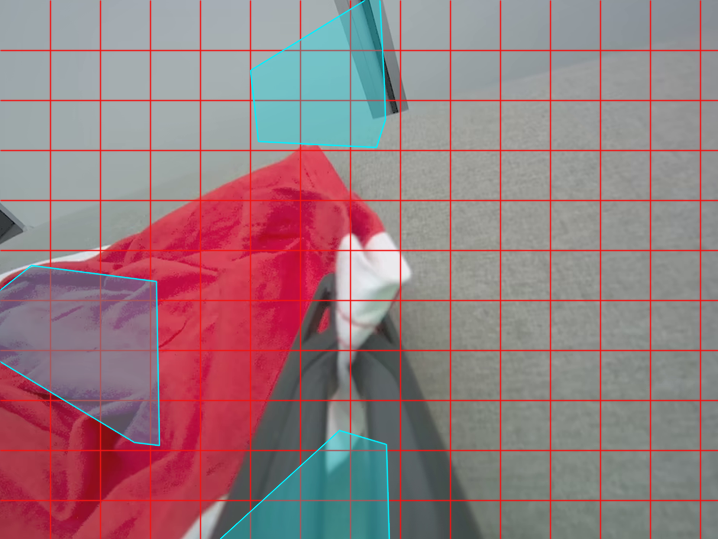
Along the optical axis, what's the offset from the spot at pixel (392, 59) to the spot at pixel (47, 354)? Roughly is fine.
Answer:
-378 millimeters
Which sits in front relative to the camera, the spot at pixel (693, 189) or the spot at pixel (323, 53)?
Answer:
The spot at pixel (693, 189)
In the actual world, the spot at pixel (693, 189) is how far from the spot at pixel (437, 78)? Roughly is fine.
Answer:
484 millimeters
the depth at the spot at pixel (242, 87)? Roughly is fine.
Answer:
623 millimeters
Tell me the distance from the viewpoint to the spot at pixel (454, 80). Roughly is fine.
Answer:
569 millimeters
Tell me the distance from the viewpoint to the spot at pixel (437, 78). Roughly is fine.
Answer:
570 millimeters
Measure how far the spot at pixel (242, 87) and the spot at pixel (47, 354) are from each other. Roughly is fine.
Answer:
561 millimeters
